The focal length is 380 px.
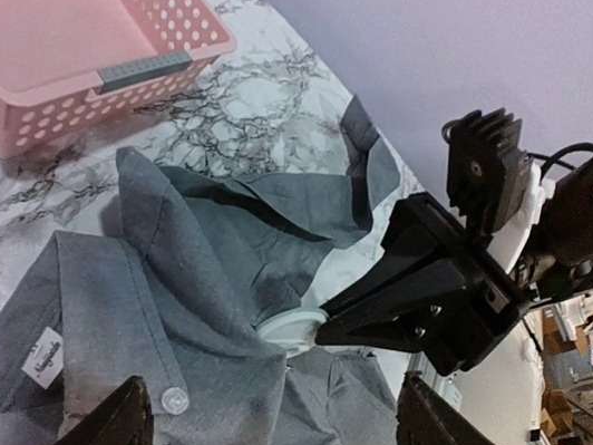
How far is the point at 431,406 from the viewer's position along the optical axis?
0.079m

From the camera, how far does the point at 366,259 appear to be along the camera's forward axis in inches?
17.41

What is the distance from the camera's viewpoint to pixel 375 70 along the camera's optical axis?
60.3cm

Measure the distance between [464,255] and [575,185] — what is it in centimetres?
8.8

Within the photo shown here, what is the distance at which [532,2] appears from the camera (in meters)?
0.432

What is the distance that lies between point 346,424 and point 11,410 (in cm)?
27.0

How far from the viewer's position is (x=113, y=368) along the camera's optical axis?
0.531ft

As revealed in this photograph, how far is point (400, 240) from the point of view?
0.201 metres

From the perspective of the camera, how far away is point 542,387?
0.803 meters

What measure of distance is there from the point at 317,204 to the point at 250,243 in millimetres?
100

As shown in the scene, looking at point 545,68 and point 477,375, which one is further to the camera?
point 477,375

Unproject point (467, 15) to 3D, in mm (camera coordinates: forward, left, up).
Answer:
(488, -270, 315)

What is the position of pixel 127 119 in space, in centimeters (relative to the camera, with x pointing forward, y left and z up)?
(29.3, 14.3, 8.7)

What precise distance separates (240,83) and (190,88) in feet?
0.243

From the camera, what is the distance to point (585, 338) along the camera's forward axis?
3273 mm

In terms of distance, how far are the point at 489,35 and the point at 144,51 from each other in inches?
19.59

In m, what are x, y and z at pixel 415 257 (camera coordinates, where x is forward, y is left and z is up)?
(0.193, -0.062, -0.018)

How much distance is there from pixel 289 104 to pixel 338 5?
0.252m

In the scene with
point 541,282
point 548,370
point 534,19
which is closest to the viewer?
point 541,282

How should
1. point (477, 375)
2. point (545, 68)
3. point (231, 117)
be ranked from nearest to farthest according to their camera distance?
point (231, 117) → point (545, 68) → point (477, 375)

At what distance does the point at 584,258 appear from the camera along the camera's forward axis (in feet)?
0.631

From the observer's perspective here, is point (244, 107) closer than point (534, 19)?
Yes
